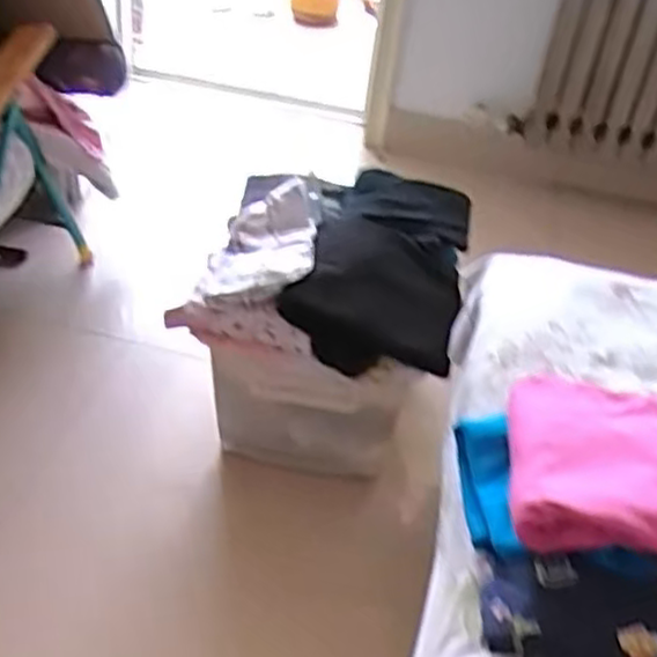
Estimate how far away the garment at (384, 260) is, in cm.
124.0
